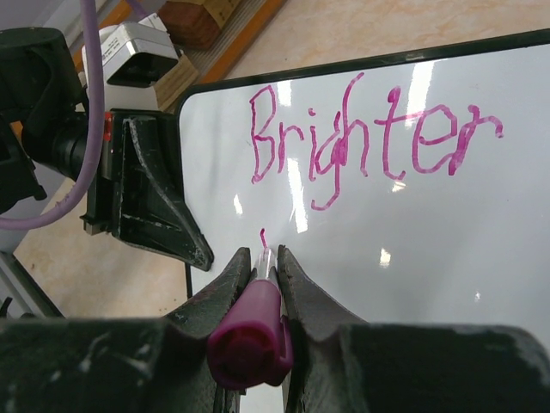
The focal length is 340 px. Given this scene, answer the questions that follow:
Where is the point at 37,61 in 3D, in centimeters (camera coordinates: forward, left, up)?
(24.5, 17.5, 10.9)

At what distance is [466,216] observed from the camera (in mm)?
156

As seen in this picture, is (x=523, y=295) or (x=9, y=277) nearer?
(x=523, y=295)

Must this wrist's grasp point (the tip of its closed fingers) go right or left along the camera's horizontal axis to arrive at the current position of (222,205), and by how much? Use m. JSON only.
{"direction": "left", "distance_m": 0.034}

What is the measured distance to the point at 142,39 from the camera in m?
0.224

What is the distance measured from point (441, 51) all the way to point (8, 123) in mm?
298

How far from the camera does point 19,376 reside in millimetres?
30

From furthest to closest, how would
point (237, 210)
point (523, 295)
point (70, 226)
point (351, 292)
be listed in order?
1. point (70, 226)
2. point (237, 210)
3. point (351, 292)
4. point (523, 295)

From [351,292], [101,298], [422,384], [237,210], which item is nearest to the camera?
[422,384]

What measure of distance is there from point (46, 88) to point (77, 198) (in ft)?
0.415

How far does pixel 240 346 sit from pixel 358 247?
13.6cm

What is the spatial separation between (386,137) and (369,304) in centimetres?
9.0

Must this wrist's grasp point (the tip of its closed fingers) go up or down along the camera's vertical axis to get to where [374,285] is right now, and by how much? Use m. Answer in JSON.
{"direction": "down", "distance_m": 0.021}

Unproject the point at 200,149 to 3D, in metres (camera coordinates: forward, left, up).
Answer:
(0.241, 0.053, 0.043)

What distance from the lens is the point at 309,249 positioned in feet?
0.672

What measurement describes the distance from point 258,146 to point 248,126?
0.049ft

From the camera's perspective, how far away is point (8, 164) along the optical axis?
258mm

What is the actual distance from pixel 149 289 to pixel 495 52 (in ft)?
1.353

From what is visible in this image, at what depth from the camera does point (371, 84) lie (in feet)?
0.559

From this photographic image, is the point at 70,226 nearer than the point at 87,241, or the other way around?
the point at 87,241

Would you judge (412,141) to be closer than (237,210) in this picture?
Yes

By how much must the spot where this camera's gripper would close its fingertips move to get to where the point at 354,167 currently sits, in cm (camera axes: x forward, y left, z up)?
(3.3, -4.7, 4.3)

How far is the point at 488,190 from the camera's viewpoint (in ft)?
0.491

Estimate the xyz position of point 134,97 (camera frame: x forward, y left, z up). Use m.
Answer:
(0.258, 0.108, 0.086)

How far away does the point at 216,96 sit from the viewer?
225 mm

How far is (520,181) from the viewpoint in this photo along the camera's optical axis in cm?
14.3

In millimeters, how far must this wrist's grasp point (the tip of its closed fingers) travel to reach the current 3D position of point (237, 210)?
88
